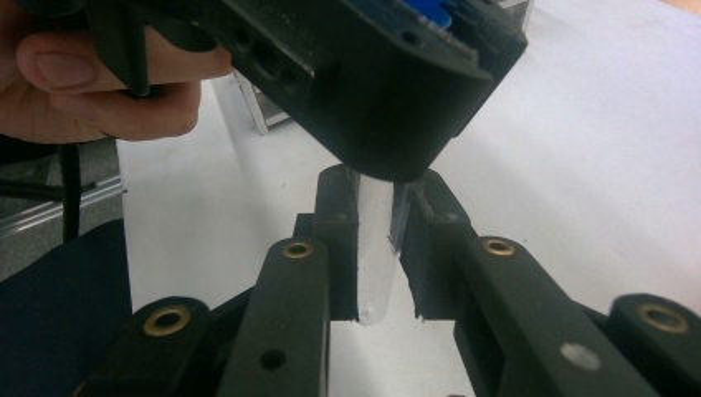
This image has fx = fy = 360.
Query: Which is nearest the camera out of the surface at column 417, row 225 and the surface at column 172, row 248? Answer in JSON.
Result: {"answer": "surface at column 417, row 225"}
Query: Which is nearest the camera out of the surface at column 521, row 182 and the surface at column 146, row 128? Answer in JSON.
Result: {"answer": "surface at column 146, row 128"}
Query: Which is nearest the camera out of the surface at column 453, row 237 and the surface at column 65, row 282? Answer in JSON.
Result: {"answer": "surface at column 453, row 237"}
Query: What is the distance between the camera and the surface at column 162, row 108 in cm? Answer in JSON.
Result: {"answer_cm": 12.7}
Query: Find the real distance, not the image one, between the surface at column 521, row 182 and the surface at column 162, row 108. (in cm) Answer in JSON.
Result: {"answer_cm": 20.0}
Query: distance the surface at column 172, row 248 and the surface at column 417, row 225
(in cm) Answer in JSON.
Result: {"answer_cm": 18.6}
